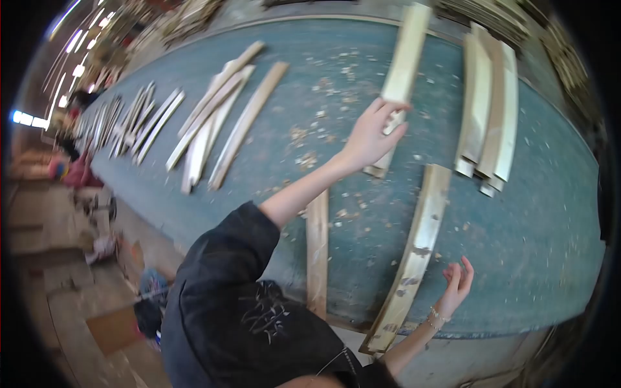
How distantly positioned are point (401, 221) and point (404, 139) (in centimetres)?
18.9

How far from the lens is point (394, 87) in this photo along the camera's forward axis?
32.7 cm

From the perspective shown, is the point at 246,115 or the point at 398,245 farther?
the point at 246,115

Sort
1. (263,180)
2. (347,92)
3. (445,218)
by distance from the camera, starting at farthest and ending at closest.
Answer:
(263,180)
(347,92)
(445,218)

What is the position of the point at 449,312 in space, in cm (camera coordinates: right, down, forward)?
(25.3, 21.1, 24.7)

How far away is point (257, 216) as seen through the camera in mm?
283

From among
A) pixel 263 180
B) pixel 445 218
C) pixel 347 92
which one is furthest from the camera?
pixel 263 180

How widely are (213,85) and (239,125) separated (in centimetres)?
20.2

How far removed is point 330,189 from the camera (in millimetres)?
463

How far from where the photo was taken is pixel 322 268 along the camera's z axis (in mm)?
420

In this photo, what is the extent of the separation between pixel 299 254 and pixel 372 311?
23.1 centimetres

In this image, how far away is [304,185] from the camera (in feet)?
0.992

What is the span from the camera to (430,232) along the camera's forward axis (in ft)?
1.101

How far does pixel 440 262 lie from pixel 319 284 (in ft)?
0.980

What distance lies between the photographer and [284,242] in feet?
1.594

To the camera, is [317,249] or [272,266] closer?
[317,249]

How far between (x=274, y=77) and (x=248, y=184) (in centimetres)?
31.4

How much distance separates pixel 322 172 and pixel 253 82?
0.415 m

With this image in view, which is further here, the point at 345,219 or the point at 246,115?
the point at 246,115

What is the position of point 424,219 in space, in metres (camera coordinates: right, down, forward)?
(0.225, 0.046, 0.343)

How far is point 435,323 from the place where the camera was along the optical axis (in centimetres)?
25.5

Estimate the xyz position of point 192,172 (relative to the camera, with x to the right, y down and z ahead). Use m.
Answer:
(-0.374, -0.074, 0.551)

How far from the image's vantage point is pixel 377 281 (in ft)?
1.390
